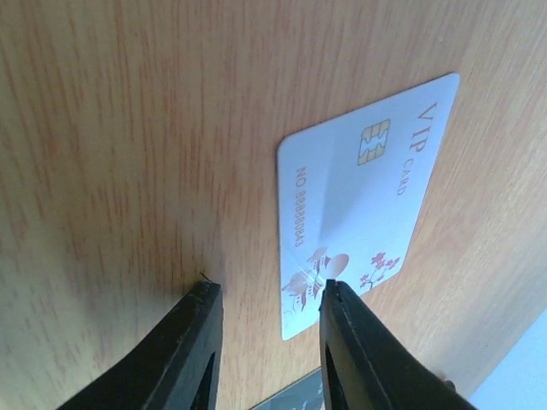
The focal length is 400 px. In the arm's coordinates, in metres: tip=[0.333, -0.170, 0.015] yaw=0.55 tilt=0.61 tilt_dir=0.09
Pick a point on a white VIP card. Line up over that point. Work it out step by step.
White VIP card: at (367, 191)
Where the gripper would land: (249, 273)
Offset right in the picture: about 0.037 m
Offset up in the picture: about 0.010 m
Picture right, in the arm's axes = (cos(yaw), sin(yaw)) = (cos(0.55), sin(0.55)) = (0.853, 0.523)
Picture up, in the arm's axes = (-sin(yaw), cos(yaw)) = (-0.523, 0.853)
Move = offset right * picture right + offset up * picture up = 0.037 * (0.853, 0.523) + 0.010 * (-0.523, 0.853) = (0.026, 0.028) m
New position = tip + move = (0.333, -0.170) + (0.026, 0.028) = (0.359, -0.142) m
Distance to move = sqrt(0.026^2 + 0.028^2) = 0.038 m
Lined up before moving (within 0.02 m)? 0.038 >= 0.02, so no
